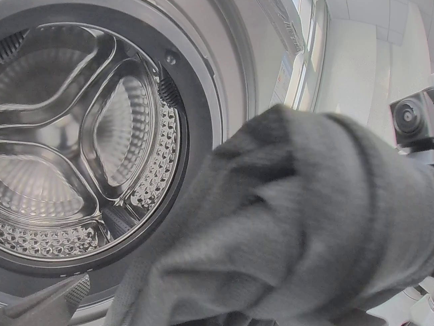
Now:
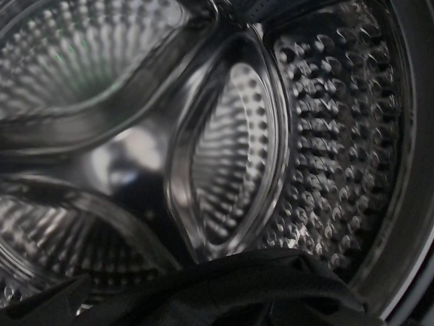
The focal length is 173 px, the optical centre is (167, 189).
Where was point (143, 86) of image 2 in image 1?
[70, 95]
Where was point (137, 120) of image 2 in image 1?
[66, 112]
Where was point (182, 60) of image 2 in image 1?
[92, 76]
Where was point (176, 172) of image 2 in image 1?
[87, 138]
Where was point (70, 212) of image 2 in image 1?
[27, 162]
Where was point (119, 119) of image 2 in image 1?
[58, 112]
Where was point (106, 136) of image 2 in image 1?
[51, 120]
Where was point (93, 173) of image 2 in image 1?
[44, 138]
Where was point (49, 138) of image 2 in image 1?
[21, 121]
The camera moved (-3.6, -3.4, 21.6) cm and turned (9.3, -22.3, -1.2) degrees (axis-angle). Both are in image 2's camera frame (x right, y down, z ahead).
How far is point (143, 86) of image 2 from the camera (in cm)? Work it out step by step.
In image 1: (70, 95)
Lens distortion: too large to triangulate
Estimated depth ≈ 16.1 cm
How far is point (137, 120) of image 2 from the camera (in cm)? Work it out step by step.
In image 1: (66, 112)
Lens distortion: too large to triangulate
Estimated depth ≈ 16.4 cm
